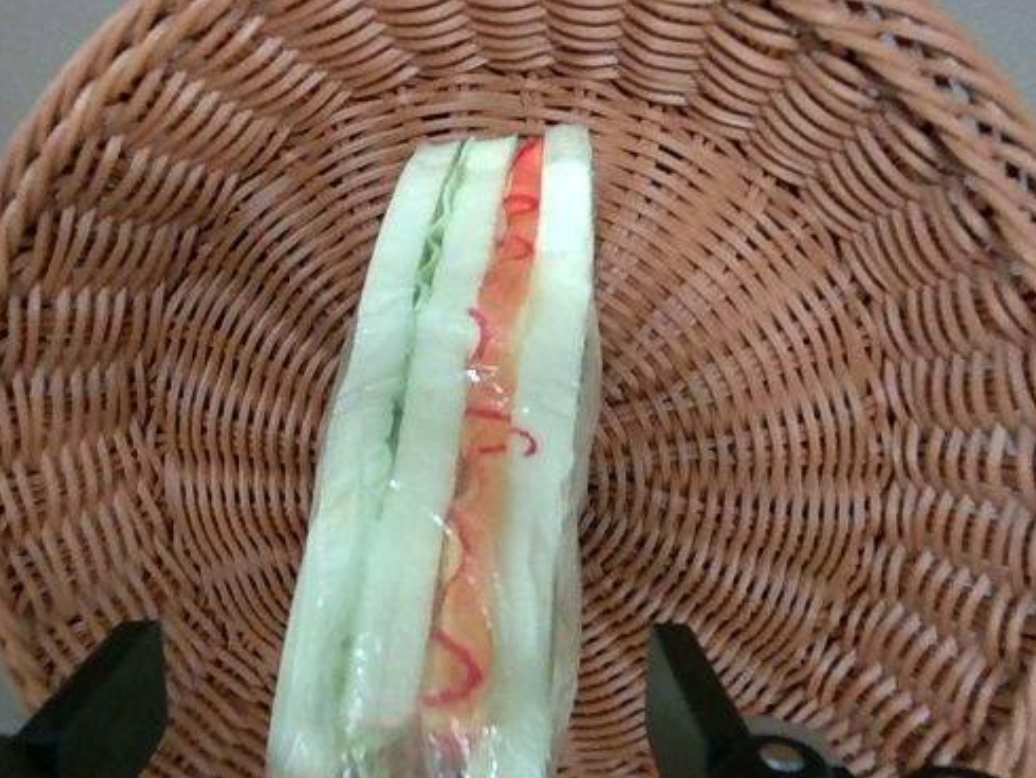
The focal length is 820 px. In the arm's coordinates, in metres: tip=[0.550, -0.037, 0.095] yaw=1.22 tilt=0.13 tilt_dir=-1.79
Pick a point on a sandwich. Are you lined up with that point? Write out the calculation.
Sandwich: pixel (449, 508)
Spot straight below the gripper: (412, 635)
Gap right in the image ≈ 0.009 m
Gap up in the image ≈ 0.030 m
Image right, in the arm's axes = (cos(yaw), sin(yaw)) = (cos(1.22), sin(1.22)) = (0.344, 0.939)
Image up, in the arm's axes = (-sin(yaw), cos(yaw)) = (-0.939, 0.344)
Move = gap right · image right + gap up · image up = 0.009 · (0.344, 0.939) + 0.030 · (-0.939, 0.344) = (-0.025, 0.019) m
Goal = tip + move = (0.550, -0.037) + (-0.025, 0.019) = (0.525, -0.018) m
Length of the move = √((-0.025)² + 0.019²) = 0.031 m
Lined up (within 0.02 m)? 0.031 ≥ 0.02, so no
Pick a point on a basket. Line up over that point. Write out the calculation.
Basket: pixel (851, 343)
Spot straight below the gripper: (412, 635)
Gap right in the image ≈ 0.106 m
Gap up in the image ≈ 0.047 m
Image right, in the arm's axes = (cos(yaw), sin(yaw)) = (cos(1.22), sin(1.22)) = (0.344, 0.939)
Image up, in the arm's axes = (-sin(yaw), cos(yaw)) = (-0.939, 0.344)
Move = gap right · image right + gap up · image up = 0.106 · (0.344, 0.939) + 0.047 · (-0.939, 0.344) = (-0.008, 0.116) m
Goal = tip + move = (0.550, -0.037) + (-0.008, 0.116) = (0.542, 0.079) m
Length of the move = √((-0.008)² + 0.116²) = 0.116 m
Already lined up (within 0.02 m)? 0.116 ≥ 0.02, so no
